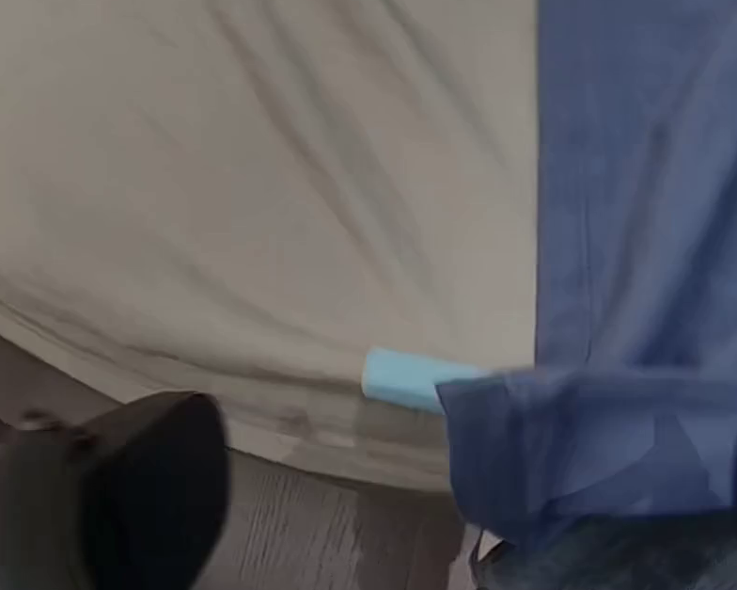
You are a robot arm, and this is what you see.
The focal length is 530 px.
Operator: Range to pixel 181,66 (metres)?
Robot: It's about 0.230 metres away.
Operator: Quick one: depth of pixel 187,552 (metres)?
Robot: 0.089 metres.
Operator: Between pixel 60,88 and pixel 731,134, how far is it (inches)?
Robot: roughly 12.5 inches
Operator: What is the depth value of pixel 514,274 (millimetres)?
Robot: Pixel 514,274 sits about 176 millimetres away.
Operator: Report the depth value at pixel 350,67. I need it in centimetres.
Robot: 21.4 centimetres from the camera.
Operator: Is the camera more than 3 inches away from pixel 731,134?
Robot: yes
